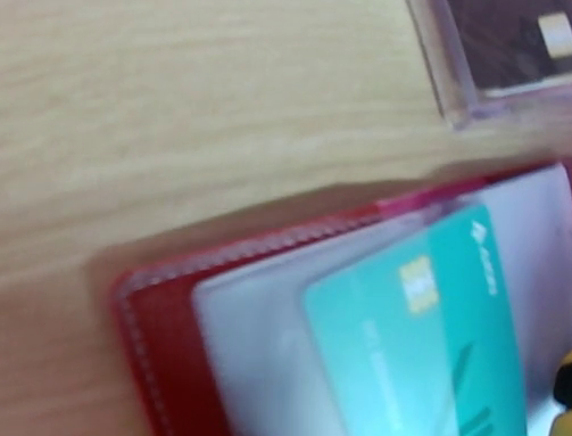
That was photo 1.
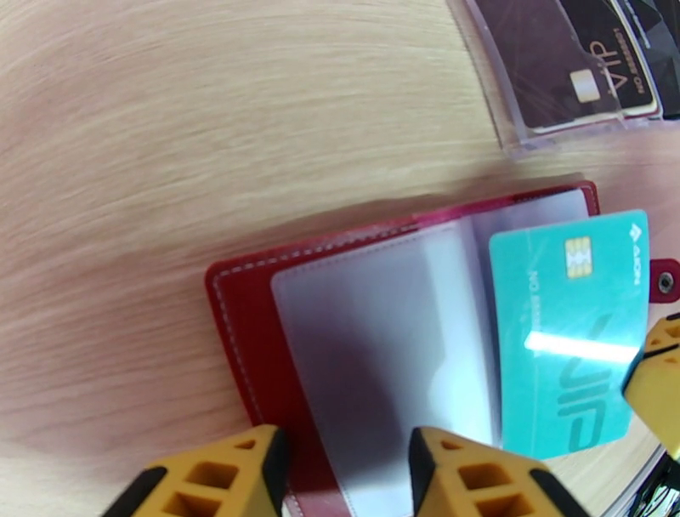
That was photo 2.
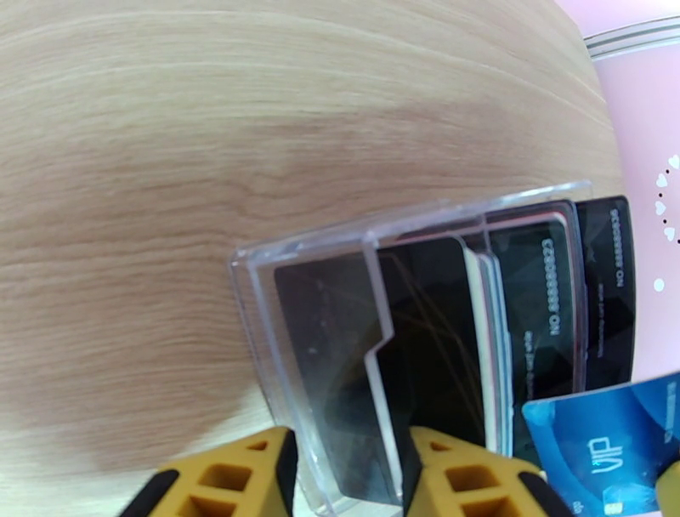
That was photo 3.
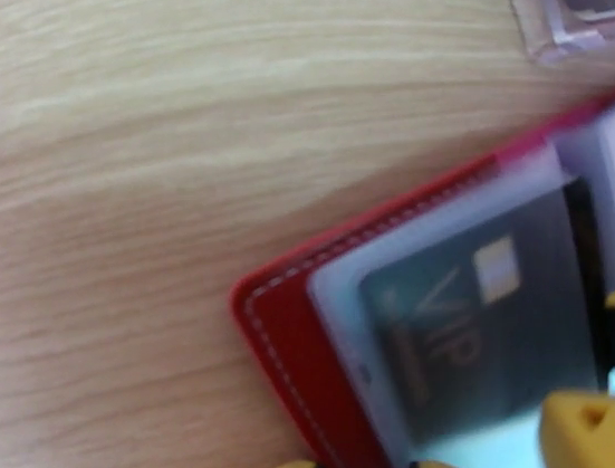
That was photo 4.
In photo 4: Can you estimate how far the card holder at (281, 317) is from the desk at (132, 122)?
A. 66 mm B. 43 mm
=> B
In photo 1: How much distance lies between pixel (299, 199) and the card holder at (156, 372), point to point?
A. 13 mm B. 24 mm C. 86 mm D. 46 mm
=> D
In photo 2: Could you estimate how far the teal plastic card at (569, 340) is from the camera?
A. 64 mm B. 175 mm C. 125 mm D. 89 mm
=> D
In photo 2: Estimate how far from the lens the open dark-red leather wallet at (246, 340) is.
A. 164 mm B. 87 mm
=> B
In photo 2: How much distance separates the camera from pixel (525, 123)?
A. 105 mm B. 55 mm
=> A
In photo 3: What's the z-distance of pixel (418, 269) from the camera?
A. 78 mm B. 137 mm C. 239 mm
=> A
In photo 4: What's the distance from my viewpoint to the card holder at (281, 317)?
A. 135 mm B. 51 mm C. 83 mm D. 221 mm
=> C
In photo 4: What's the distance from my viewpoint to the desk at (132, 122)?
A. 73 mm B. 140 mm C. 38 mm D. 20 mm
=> A
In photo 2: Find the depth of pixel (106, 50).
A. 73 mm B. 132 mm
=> A
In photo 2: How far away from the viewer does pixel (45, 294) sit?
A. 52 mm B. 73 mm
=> B
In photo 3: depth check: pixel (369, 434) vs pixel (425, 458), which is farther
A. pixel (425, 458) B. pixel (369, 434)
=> B
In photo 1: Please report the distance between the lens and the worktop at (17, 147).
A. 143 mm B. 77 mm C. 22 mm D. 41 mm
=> B
